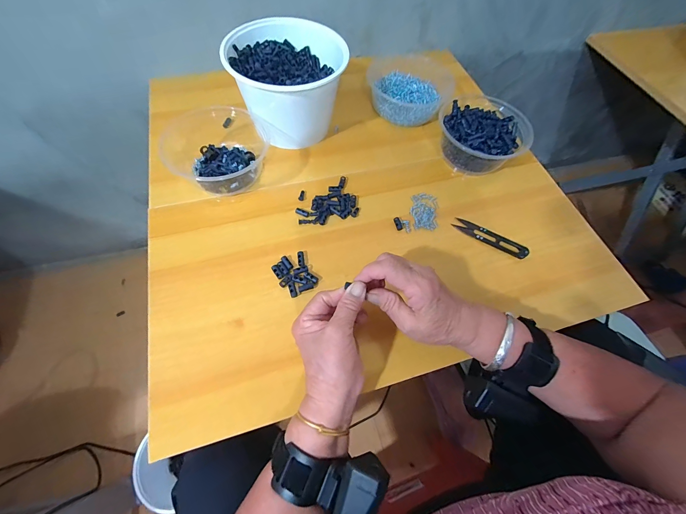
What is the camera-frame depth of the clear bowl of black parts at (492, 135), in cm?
45.0
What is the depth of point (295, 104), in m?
0.390
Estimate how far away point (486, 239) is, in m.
0.399
